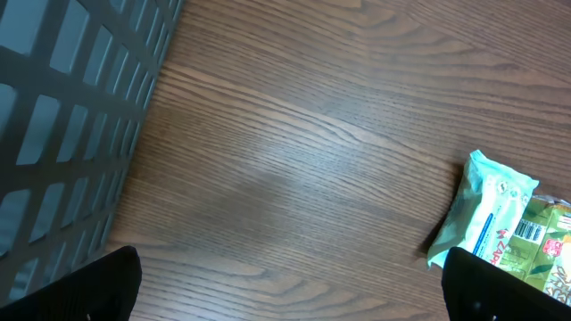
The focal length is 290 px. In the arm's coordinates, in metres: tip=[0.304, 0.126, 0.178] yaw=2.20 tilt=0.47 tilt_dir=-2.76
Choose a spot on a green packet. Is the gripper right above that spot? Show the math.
Green packet: at (536, 259)
Going straight down, the gripper lands at: (262, 196)
Gap right in the picture ≈ 0.277 m
Gap up in the picture ≈ -0.063 m
Picture right, in the arm's axes = (cos(yaw), sin(yaw)) = (cos(2.20), sin(2.20)) = (-0.589, 0.808)
Picture up, in the arm's axes = (-sin(yaw), cos(yaw)) = (-0.808, -0.589)
Move = gap right × picture right + gap up × picture up = 0.277 × (-0.589, 0.808) + (-0.063) × (-0.808, -0.589) = (-0.112, 0.261) m
Goal = tip + move = (0.304, 0.126) + (-0.112, 0.261) = (0.192, 0.387) m
Distance to move = √((-0.112)² + 0.261²) = 0.284 m
Lined up (within 0.02 m)? 0.284 ≥ 0.02, so no
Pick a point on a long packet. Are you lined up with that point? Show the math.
Long packet: at (494, 192)
Going straight down, the gripper lands at: (262, 196)
Gap right in the picture ≈ 0.220 m
Gap up in the picture ≈ 0.007 m
Picture right, in the arm's axes = (cos(yaw), sin(yaw)) = (cos(2.20), sin(2.20)) = (-0.589, 0.808)
Picture up, in the arm's axes = (-sin(yaw), cos(yaw)) = (-0.808, -0.589)
Move = gap right × picture right + gap up × picture up = 0.220 × (-0.589, 0.808) + 0.007 × (-0.808, -0.589) = (-0.135, 0.174) m
Goal = tip + move = (0.304, 0.126) + (-0.135, 0.174) = (0.169, 0.300) m
Distance to move = √((-0.135)² + 0.174²) = 0.220 m
Lined up (within 0.02 m)? 0.220 ≥ 0.02, so no
